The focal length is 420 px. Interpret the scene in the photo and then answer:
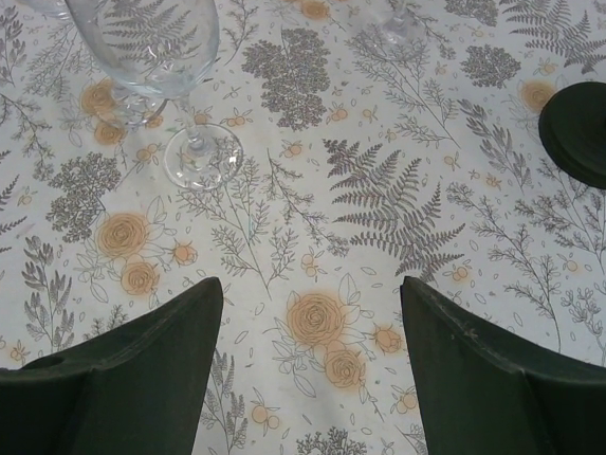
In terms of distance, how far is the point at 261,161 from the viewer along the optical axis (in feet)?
1.221

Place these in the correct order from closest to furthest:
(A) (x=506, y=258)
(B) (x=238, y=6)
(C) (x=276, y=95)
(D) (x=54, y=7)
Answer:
(D) (x=54, y=7)
(A) (x=506, y=258)
(C) (x=276, y=95)
(B) (x=238, y=6)

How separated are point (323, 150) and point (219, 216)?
11.0 cm

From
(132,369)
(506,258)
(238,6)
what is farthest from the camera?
(238,6)

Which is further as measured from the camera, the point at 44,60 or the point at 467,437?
the point at 44,60

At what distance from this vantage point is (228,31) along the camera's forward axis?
0.437 m

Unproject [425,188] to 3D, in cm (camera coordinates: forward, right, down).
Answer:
(36.3, 10.8, -3.4)

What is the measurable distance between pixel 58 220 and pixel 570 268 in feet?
1.395

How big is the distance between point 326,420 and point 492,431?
23.7 centimetres

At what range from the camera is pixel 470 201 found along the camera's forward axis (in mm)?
358

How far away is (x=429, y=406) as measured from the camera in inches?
4.40

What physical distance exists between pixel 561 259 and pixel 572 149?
0.338 feet

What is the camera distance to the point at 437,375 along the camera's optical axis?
0.105 meters

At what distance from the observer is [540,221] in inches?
13.80

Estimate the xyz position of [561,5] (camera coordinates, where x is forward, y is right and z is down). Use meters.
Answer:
(0.461, 0.292, -0.251)

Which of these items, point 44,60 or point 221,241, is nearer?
point 221,241

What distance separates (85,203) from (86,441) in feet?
1.089

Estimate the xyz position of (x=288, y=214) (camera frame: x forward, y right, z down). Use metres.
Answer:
(0.351, -0.012, -0.011)

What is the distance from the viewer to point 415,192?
14.22 inches

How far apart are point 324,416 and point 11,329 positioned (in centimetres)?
24.0

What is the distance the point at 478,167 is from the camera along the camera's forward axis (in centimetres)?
37.2

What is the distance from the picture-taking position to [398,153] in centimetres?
37.7

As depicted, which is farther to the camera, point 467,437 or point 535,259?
point 535,259
